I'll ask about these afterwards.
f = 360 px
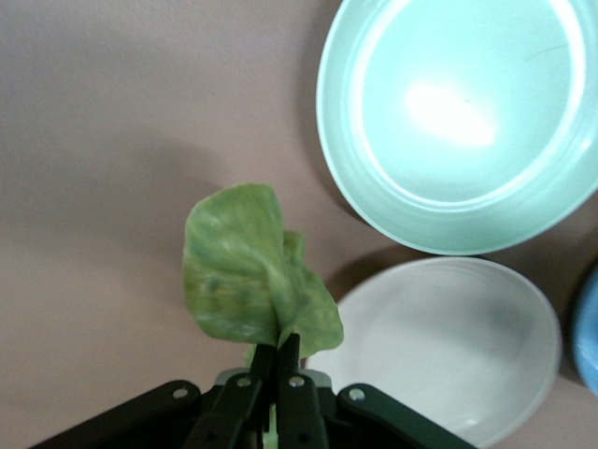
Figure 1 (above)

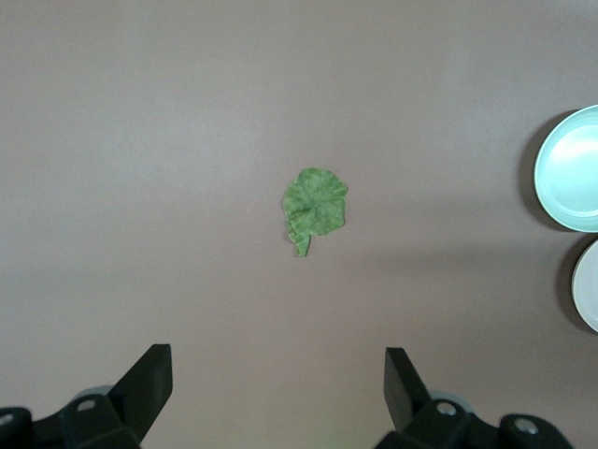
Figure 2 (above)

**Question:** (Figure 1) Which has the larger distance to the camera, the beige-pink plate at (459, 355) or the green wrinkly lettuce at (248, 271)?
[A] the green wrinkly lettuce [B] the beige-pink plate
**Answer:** B

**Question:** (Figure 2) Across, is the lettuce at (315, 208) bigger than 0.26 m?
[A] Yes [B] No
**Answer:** B

